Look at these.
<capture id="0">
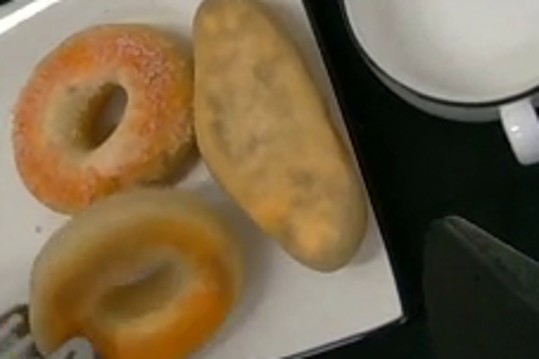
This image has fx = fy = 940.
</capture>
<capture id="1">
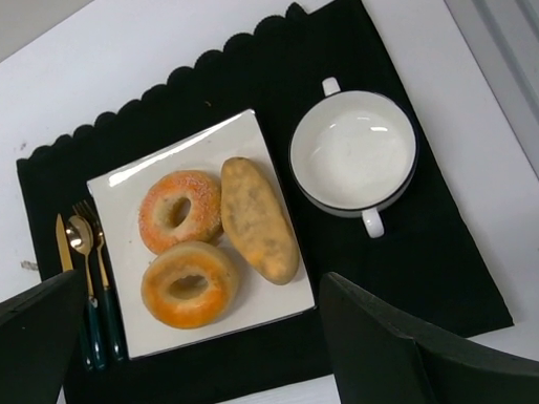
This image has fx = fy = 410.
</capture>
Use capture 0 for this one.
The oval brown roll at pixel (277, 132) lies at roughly 389 millimeters from the camera.
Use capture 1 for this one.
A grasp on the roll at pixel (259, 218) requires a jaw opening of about 58 millimeters.
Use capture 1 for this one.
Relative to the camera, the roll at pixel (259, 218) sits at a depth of 375 millimeters.
